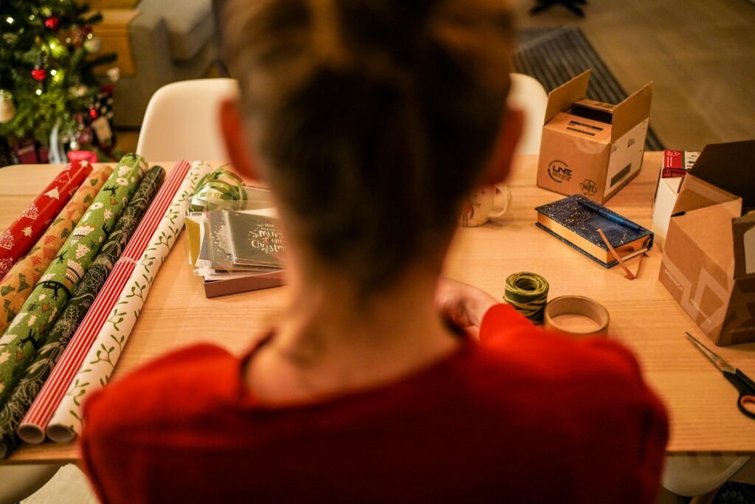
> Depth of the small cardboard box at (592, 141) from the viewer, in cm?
It's roughly 183.1 cm from the lens.
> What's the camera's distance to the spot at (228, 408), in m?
That's 1.037 m.
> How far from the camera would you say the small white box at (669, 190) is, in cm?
174.6 cm.
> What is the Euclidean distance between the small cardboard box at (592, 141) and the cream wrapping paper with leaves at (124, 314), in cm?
Estimated: 86.8 cm.
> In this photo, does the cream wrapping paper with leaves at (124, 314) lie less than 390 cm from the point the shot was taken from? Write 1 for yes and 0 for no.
1
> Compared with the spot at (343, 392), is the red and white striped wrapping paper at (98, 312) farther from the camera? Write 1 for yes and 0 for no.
1
